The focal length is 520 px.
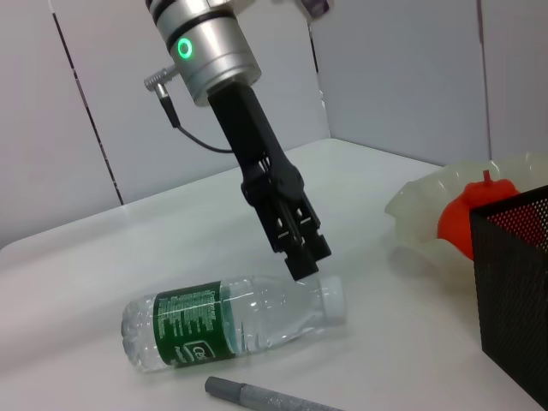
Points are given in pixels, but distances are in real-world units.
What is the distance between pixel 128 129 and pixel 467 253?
620 millimetres

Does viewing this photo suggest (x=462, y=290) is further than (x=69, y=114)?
No

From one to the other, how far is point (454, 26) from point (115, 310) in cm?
49.9

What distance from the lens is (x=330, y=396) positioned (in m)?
0.361

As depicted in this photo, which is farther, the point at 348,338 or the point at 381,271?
the point at 381,271

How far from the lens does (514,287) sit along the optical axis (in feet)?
0.996

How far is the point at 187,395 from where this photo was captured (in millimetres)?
395

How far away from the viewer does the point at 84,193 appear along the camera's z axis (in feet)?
2.873

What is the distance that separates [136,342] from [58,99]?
0.544 metres

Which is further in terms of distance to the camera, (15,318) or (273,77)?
(273,77)

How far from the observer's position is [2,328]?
1.848 ft

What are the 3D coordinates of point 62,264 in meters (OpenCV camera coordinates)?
(-0.290, 0.077, 0.700)

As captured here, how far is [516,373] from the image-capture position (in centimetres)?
33.2

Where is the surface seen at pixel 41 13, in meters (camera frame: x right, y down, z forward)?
(-0.352, -0.286, 0.775)

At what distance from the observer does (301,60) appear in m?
0.946

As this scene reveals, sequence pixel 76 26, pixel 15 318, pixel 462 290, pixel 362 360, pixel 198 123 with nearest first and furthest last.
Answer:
pixel 362 360, pixel 462 290, pixel 15 318, pixel 76 26, pixel 198 123

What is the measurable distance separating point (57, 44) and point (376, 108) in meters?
0.500

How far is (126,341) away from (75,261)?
1.054ft

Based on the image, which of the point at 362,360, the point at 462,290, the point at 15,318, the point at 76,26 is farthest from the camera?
the point at 76,26

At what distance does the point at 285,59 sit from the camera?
3.064ft

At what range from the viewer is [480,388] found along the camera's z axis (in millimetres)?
338

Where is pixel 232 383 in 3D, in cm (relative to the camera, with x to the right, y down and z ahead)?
(-3.4, 12.9, 37.9)

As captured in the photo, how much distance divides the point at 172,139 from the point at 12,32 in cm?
28.3
